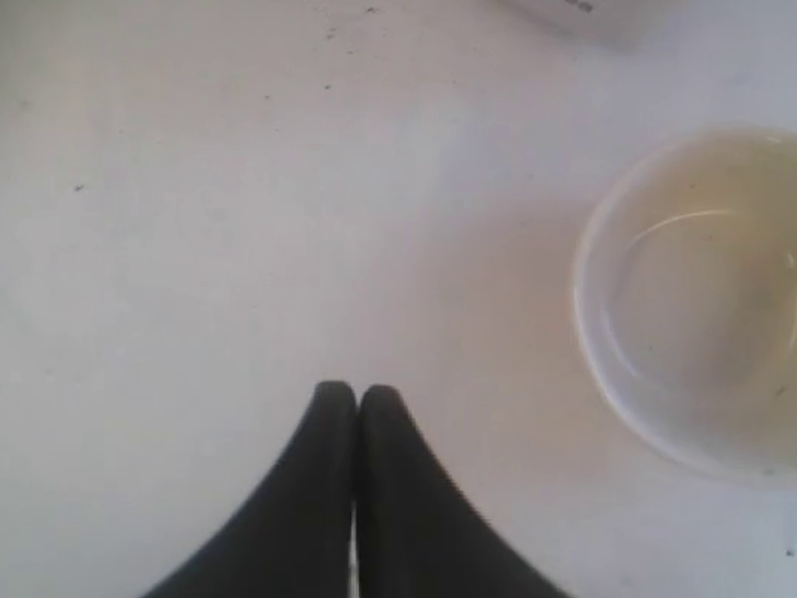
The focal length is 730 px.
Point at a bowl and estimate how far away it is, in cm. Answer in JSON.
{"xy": [719, 304], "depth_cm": 30.2}
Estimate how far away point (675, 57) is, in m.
0.325
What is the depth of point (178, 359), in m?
0.310
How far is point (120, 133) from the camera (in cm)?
32.6
